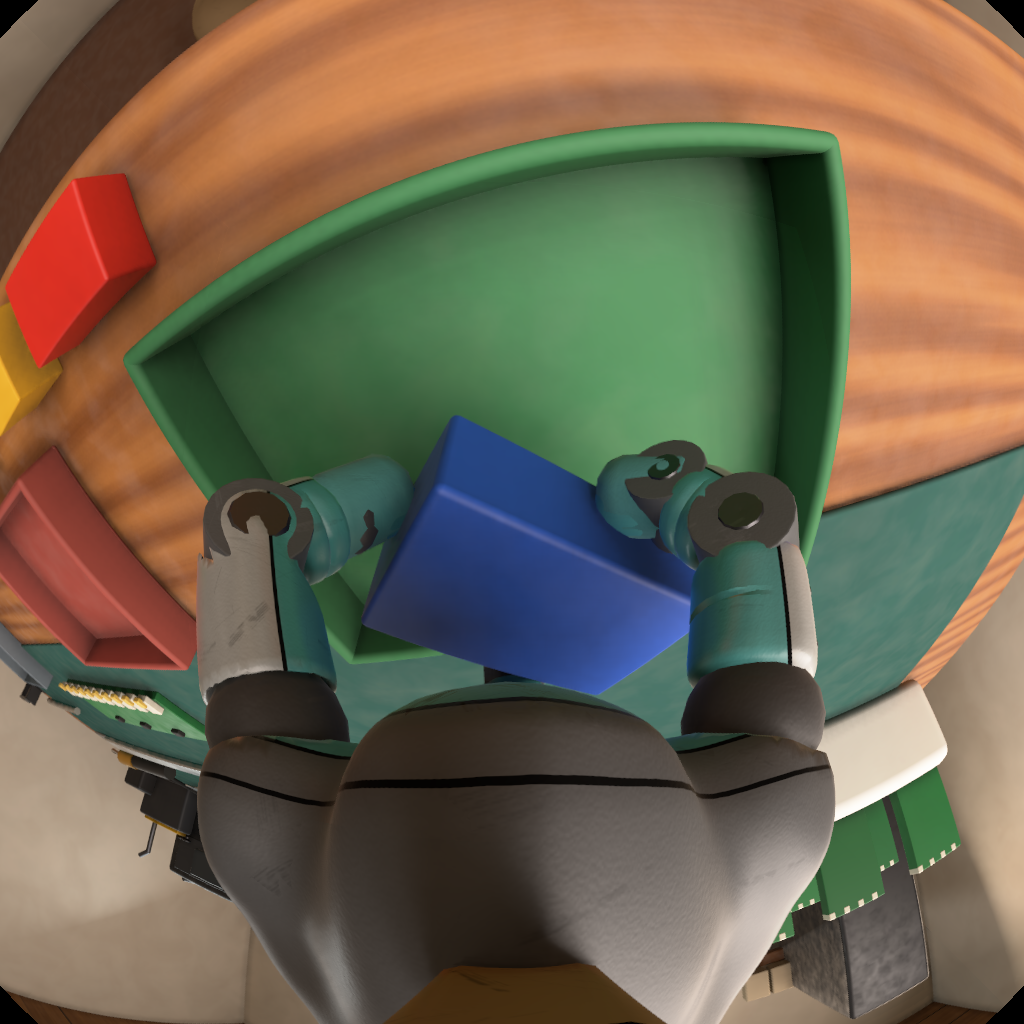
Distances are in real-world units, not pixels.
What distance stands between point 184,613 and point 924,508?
1.899ft

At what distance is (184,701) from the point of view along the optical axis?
390 millimetres

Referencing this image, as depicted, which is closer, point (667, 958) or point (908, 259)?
point (667, 958)

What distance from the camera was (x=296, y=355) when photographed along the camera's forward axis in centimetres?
14.7

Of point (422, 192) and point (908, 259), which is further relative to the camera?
point (908, 259)

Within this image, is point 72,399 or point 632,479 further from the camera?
point 72,399

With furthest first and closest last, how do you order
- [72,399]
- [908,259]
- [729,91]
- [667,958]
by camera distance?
[72,399]
[908,259]
[729,91]
[667,958]

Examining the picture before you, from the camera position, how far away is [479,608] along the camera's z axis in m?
0.10

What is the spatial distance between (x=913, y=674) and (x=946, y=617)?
0.24m

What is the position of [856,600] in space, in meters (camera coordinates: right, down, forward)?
(0.288, 0.074, 0.264)

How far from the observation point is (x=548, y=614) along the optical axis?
0.343ft

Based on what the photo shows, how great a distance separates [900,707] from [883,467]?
0.56 metres

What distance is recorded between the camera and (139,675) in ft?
1.18

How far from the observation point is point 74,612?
285mm

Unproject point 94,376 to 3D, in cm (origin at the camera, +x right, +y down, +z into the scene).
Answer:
(-23.4, -7.6, 14.3)

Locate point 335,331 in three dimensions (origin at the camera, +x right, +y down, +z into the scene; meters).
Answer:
(-0.068, -0.070, 0.142)

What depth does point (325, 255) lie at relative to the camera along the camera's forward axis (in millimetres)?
123

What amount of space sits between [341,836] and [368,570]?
0.21 m

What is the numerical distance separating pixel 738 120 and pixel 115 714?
1080 millimetres

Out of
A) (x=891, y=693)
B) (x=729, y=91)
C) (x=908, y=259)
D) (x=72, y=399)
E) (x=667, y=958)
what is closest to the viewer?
(x=667, y=958)

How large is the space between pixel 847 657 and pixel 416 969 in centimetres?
49.8

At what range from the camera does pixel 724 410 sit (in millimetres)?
165

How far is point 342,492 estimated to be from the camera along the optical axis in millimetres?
88
